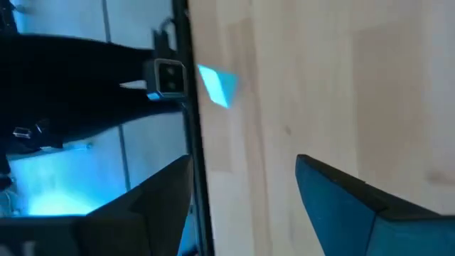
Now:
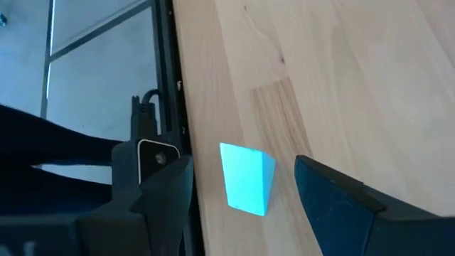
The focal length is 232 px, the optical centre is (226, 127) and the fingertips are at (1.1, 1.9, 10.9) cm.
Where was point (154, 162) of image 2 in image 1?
[167, 75]
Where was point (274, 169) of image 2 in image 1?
[237, 84]
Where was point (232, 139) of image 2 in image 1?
[214, 60]
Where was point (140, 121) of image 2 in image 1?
[158, 46]
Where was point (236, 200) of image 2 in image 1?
[214, 98]
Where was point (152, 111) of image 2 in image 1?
[167, 38]
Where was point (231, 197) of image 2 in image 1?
[211, 96]
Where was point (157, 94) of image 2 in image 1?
[171, 22]
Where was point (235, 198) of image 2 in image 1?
[213, 97]
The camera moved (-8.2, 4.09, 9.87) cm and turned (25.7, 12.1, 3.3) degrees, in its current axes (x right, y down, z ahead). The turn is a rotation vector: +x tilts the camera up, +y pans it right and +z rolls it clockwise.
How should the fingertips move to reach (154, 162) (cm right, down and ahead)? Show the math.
In image 1: (167, 75)
Lens distortion: small
With the camera's turn undone = (167, 75) rotated by (-25.7, -12.1, -3.3) degrees = (110, 187)
Disparity in x = 110 - 154 = -44 px
Pixels from centre = 110 - 226 = -116 px
Depth = (focal length · move right - pixels from centre · move ahead) / disparity = (232 · (-8.2) - (-116) · 9.87) / (-44) = (-1902.4 - (-1144.92)) / (-44) = -757.48 / (-44) = 17.2 cm
Right of the camera = (x - centre x) · depth / focal length = (154 - 226) · 17.2 / 232 = -5.3 cm
Down from the camera = (y - centre y) · depth / focal length = (162 - 127) · 17.2 / 232 = 2.6 cm
From the fingertips = (right, down, depth) - fingertips = (-5.3, 2.6, 17.2) - (1.1, 1.9, 10.9) = (-6.4, 0.7, 6.3) cm
Between the fingers? no
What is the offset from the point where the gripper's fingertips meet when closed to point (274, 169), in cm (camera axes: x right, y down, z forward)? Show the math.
In image 1: (237, 84)
Lens distortion: small
With the camera's turn undone = (237, 84) rotated by (-25.7, -12.1, -3.3) degrees = (187, 191)
Disparity in x = 187 - 274 = -87 px
Pixels from centre = 187 - 226 = -39 px
Depth = (focal length · move right - pixels from centre · move ahead) / disparity = (232 · (-8.2) - (-39) · 9.87) / (-87) = (-1902.4 - (-384.93)) / (-87) = -1517.47 / (-87) = 17.4 cm
Right of the camera = (x - centre x) · depth / focal length = (274 - 226) · 17.4 / 232 = 3.6 cm
Down from the camera = (y - centre y) · depth / focal length = (169 - 127) · 17.4 / 232 = 3.1 cm
From the fingertips = (right, down, depth) - fingertips = (3.6, 3.1, 17.4) - (1.1, 1.9, 10.9) = (2.5, 1.2, 6.5) cm
Between the fingers? no
